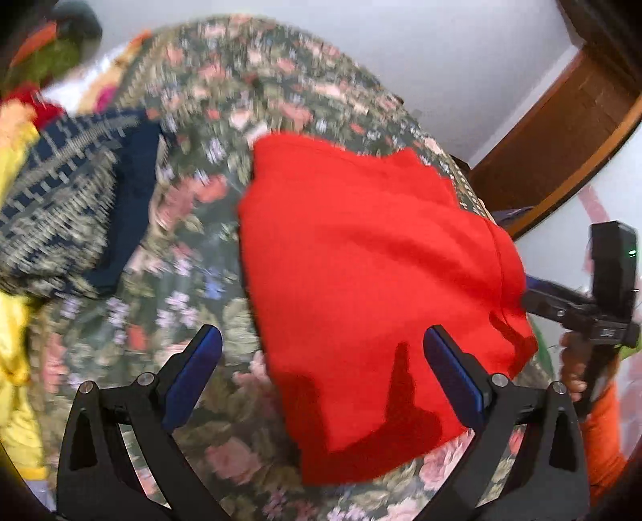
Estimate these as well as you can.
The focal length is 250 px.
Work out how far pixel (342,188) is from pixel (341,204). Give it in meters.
About 0.019 metres.
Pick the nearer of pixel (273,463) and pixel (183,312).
Pixel (273,463).
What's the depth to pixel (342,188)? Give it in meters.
About 0.182 metres.
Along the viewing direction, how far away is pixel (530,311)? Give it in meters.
About 0.139 metres.
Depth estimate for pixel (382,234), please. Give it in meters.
About 0.163 metres.
